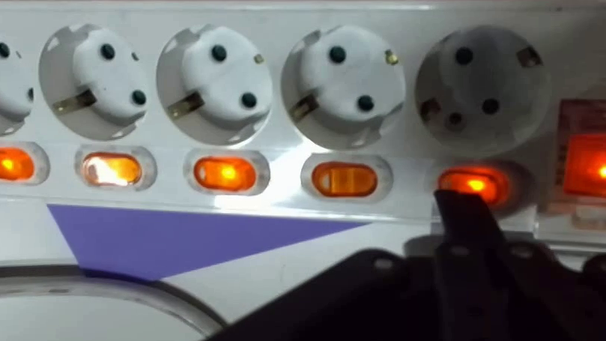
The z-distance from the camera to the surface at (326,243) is 23.4 cm.
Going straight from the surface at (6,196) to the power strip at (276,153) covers 11.0 cm.
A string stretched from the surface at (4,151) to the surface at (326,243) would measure 12.5 cm.
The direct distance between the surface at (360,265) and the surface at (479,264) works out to 2.6 cm.
